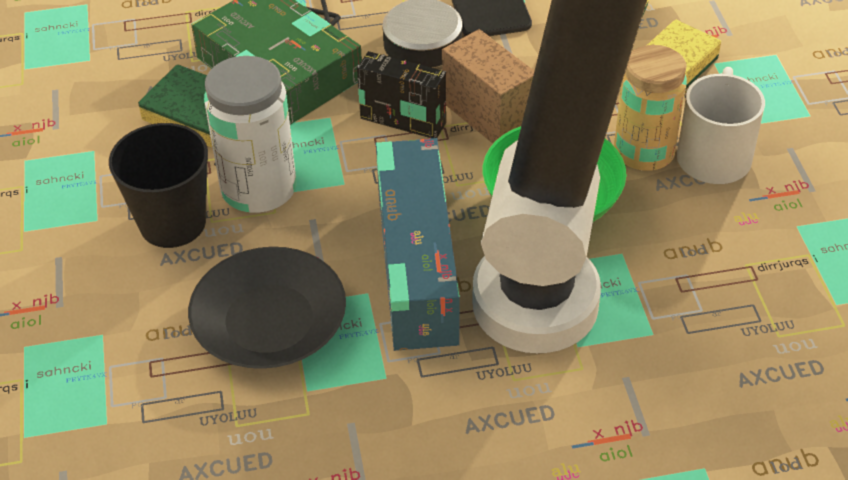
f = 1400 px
Camera distance of the plate at (267,307)? Give it in meters. Number only. 1.27
For this image, determine the depth of the jar at (250,133). Give it in meters. Number only. 1.27
Tell me the distance from the camera to the surface at (290,164). Give it in meters. Number only. 1.34
Tell me the distance from the viewpoint to the box at (402,94). Give it in meters. Number only. 1.39
depth of the surface at (456,6)
Give it in meters. Number only. 1.55
